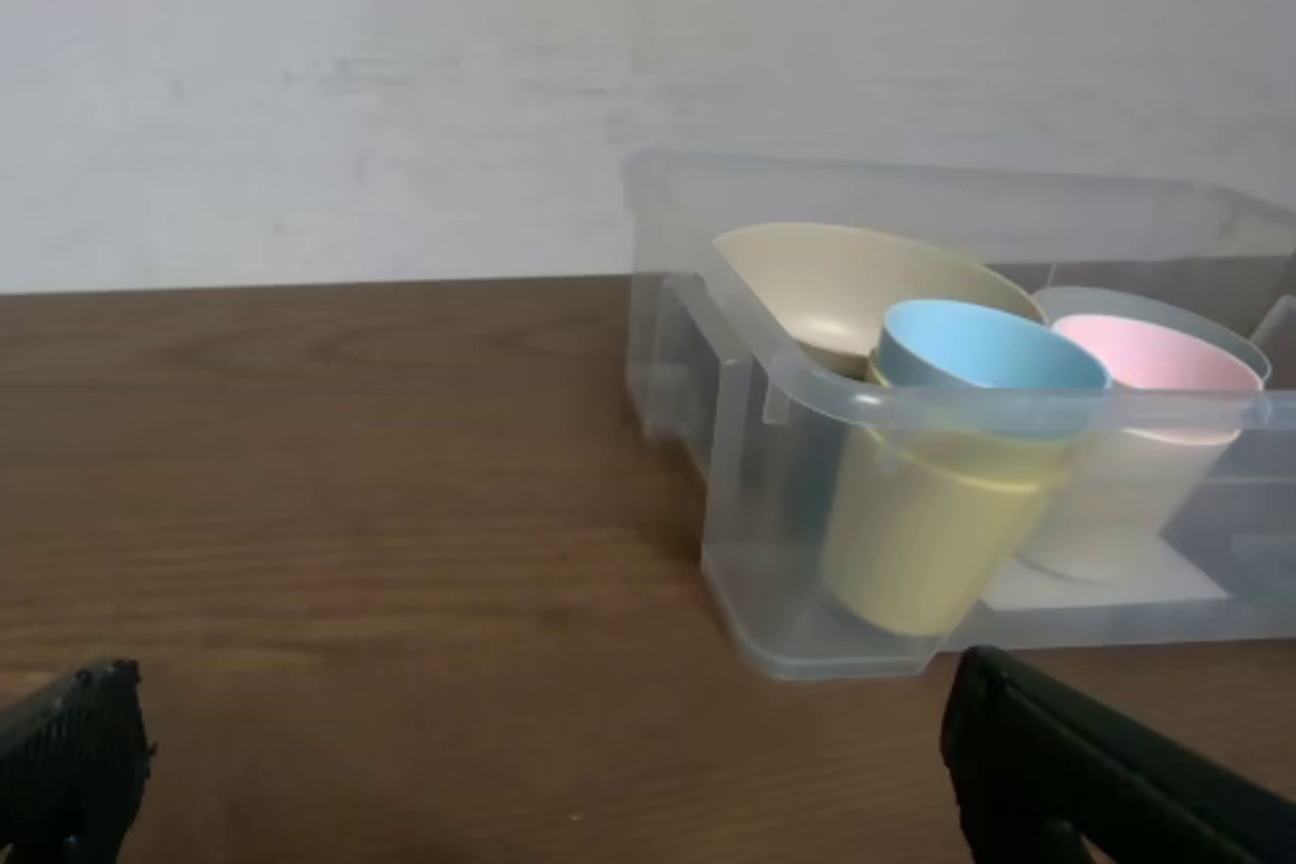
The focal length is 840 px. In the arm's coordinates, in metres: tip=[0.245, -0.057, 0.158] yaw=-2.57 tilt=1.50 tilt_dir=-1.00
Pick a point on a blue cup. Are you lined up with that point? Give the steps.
Blue cup: pixel (950, 342)
Where the gripper would land if lowered straight down: below the image
Error right in the image: about 0.163 m
Error up in the image: about 0.217 m
Image right, in the arm's axes = (cos(yaw), sin(yaw)) = (cos(-2.57), sin(-2.57)) = (-0.841, -0.541)
Image up, in the arm's axes = (-sin(yaw), cos(yaw)) = (0.541, -0.841)
Move = error right * image right + error up * image up = 0.163 * (-0.841, -0.541) + 0.217 * (0.541, -0.841) = (-0.020, -0.271) m
Goal = tip + move = (0.245, -0.057) + (-0.020, -0.271) = (0.225, -0.328) m
Length of the move = sqrt((-0.020)^2 + (-0.271)^2) = 0.272 m
Lined up (within 0.02 m)? 0.272 >= 0.02, so no
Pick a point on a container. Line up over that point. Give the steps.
Container: pixel (1237, 575)
Where the gripper would land if lowered straight down: below the image
Error right in the image: about 0.297 m
Error up in the image: about 0.187 m
Image right, in the arm's axes = (cos(yaw), sin(yaw)) = (cos(-2.57), sin(-2.57)) = (-0.841, -0.541)
Image up, in the arm's axes = (-sin(yaw), cos(yaw)) = (0.541, -0.841)
Move = error right * image right + error up * image up = 0.297 * (-0.841, -0.541) + 0.187 * (0.541, -0.841) = (-0.149, -0.318) m
Goal = tip + move = (0.245, -0.057) + (-0.149, -0.318) = (0.096, -0.375) m
Length of the move = sqrt((-0.149)^2 + (-0.318)^2) = 0.351 m
Already lined up (within 0.02 m)? 0.351 >= 0.02, so no
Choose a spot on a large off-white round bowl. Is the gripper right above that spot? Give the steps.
Large off-white round bowl: pixel (829, 272)
Where the gripper would land if lowered straight down: below the image
Error right in the image: about 0.178 m
Error up in the image: about 0.380 m
Image right, in the arm's axes = (cos(yaw), sin(yaw)) = (cos(-2.57), sin(-2.57)) = (-0.841, -0.541)
Image up, in the arm's axes = (-sin(yaw), cos(yaw)) = (0.541, -0.841)
Move = error right * image right + error up * image up = 0.178 * (-0.841, -0.541) + 0.380 * (0.541, -0.841) = (0.056, -0.416) m
Goal = tip + move = (0.245, -0.057) + (0.056, -0.416) = (0.301, -0.473) m
Length of the move = sqrt(0.056^2 + (-0.416)^2) = 0.420 m
Lined up (within 0.02 m)? 0.420 >= 0.02, so no
